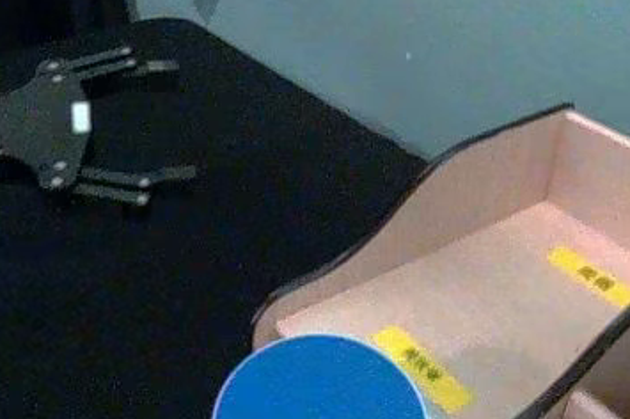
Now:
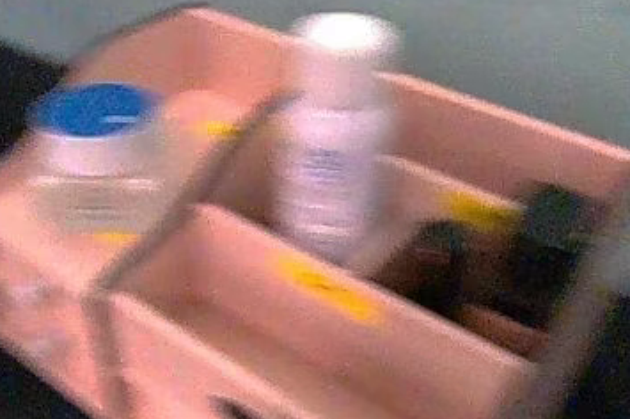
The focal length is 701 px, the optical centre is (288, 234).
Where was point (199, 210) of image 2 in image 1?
[579, 401]
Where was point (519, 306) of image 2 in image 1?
out of view
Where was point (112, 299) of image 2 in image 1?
out of view
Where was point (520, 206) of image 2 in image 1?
out of view
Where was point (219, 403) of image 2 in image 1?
out of view
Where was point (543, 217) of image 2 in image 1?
out of view
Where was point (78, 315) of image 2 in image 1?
out of view
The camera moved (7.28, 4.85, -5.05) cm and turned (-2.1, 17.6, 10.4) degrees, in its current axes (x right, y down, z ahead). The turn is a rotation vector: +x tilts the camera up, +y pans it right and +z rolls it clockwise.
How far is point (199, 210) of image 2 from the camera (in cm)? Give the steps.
In image 1: (579, 401)
Lens distortion: small
Without the rotation = (579, 401) rotated by (2.1, -17.6, -10.4) degrees = (369, 330)
Shift in x = 369 - 199 = 170 px
Pixels from centre = 369 - 288 = 81 px
Depth = (focal length · move right - pixels from centre · move ahead) / shift = (701 · 7.28 - 81 · (-5.05)) / 170 = (5103.28 - (-409.05)) / 170 = 5512.33 / 170 = 32.4 cm
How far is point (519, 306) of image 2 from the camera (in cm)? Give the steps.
In image 1: out of view, so can't triangulate
Estimated depth ≈ 26.0 cm
